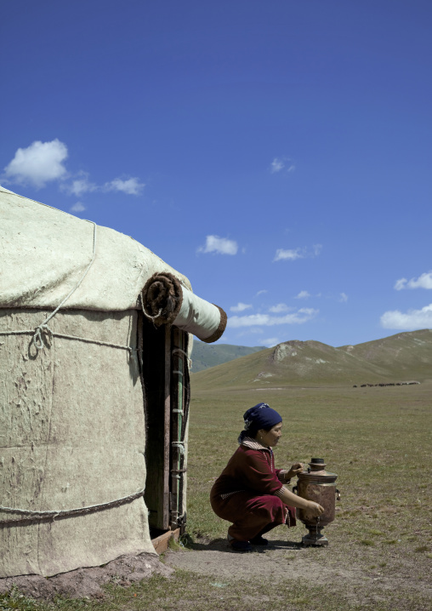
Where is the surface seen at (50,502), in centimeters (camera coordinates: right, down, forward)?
(-116, 138, 398)

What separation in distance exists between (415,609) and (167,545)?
7.82ft

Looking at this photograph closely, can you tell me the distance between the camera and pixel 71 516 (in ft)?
13.5

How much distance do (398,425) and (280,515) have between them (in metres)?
19.1

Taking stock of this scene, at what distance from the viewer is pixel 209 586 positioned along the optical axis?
4.12 meters

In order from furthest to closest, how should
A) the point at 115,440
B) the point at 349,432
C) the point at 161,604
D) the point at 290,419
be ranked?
the point at 290,419 > the point at 349,432 > the point at 115,440 > the point at 161,604

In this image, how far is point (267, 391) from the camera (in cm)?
6531

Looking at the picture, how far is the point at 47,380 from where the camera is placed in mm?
4023

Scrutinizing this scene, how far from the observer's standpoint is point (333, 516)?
546 cm

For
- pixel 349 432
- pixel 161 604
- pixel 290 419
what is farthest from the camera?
pixel 290 419

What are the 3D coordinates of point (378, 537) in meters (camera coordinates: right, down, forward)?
(1.76, 2.50, 6.12)

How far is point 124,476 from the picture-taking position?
4.52m

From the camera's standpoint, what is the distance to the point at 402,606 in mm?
3812

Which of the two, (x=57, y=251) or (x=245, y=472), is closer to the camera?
(x=57, y=251)

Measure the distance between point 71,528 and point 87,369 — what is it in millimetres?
1139

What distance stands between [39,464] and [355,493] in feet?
20.0

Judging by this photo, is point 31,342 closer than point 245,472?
Yes

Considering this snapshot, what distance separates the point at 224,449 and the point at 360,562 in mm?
9649

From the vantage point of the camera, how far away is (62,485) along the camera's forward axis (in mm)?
4051

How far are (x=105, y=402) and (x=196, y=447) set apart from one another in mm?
11105

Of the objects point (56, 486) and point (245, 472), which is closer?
point (56, 486)

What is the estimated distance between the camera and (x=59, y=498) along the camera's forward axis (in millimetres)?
4027

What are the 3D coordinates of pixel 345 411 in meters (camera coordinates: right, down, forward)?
(7.64, 6.24, 33.41)
